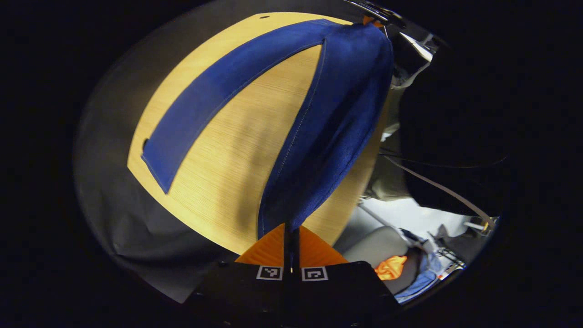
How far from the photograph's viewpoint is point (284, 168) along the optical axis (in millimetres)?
206

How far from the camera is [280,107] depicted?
0.21 metres

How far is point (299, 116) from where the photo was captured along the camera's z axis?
20.8cm

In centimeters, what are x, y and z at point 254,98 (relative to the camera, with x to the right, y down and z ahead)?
(-6.2, -13.1, 21.6)

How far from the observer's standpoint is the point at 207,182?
0.720ft

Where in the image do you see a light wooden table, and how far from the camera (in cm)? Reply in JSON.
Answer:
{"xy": [227, 173], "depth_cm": 21.6}

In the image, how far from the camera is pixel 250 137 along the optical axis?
214 mm

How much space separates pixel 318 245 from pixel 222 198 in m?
0.18

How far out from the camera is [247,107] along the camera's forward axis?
216 mm

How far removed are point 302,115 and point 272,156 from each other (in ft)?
0.28

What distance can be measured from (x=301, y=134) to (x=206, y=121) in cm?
17.5

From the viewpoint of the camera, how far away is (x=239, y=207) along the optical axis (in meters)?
0.21

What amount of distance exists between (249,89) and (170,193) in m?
0.29

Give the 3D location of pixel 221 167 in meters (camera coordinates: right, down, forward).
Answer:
(-0.113, 0.002, 0.217)

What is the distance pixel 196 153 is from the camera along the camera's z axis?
22.3cm
